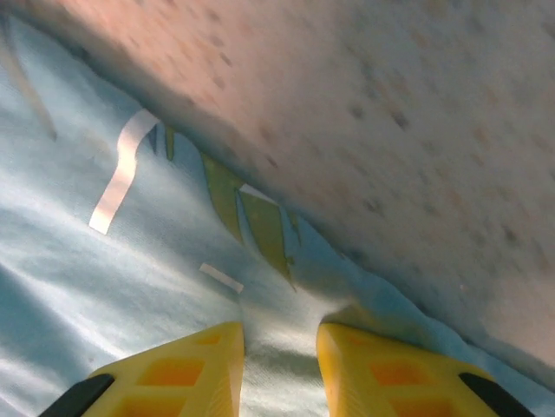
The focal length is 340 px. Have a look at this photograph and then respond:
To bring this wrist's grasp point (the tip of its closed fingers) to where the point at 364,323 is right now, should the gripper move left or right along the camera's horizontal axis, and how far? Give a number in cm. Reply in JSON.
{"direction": "right", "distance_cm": 1.9}

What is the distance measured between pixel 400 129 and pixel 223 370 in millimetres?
57

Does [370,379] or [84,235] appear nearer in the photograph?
[370,379]

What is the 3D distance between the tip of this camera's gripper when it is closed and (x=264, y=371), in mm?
12

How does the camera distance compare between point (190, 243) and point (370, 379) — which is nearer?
point (370, 379)

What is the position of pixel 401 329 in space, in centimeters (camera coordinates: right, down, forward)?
(2.8, 2.7, 7.7)

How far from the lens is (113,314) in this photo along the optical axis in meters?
0.106

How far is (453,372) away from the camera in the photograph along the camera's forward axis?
0.063 metres

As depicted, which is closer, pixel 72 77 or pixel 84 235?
pixel 72 77

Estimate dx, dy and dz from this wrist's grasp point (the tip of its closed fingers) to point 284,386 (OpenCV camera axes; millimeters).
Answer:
(0, 14, 2)

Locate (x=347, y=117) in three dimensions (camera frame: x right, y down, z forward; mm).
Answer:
(13, -18, 65)

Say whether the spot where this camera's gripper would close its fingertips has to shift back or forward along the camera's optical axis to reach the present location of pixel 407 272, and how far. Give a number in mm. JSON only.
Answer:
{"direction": "back", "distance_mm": 19}

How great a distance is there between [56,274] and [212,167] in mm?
69

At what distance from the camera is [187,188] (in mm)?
80

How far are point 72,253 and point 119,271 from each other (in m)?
0.017

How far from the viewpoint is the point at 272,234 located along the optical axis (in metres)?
0.079

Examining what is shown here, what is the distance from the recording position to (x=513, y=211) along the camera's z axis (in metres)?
0.063

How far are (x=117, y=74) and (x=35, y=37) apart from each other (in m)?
0.021

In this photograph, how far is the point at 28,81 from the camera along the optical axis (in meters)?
0.079

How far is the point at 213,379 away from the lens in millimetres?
62

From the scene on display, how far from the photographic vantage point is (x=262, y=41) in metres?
0.063

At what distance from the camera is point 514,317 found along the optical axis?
2.82 inches

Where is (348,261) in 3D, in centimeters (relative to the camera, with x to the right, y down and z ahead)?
(1.6, 1.1, 7.7)

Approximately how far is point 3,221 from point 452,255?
0.414ft
